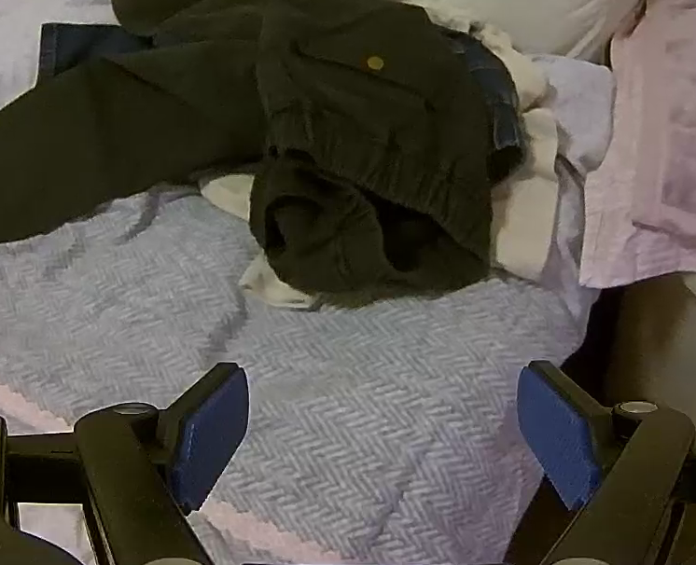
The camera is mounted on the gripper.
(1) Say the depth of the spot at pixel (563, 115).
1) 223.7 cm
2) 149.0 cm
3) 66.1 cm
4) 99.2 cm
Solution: 3
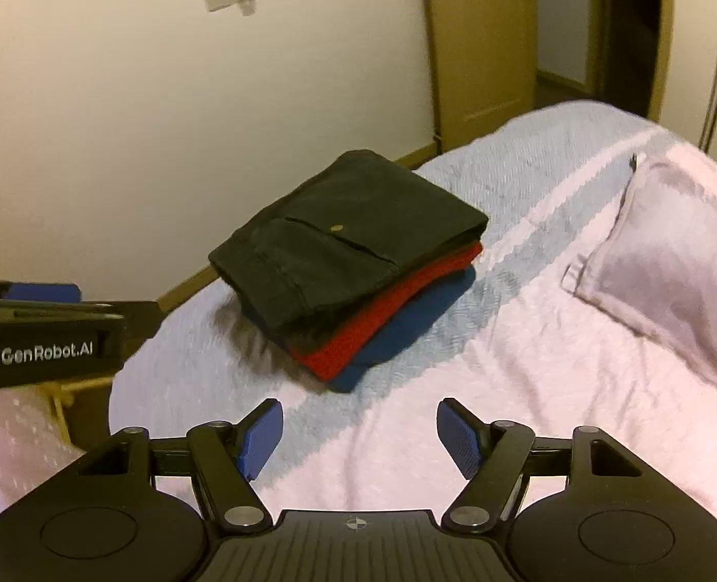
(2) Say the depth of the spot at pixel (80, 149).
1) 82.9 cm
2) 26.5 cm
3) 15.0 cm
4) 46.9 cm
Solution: 1
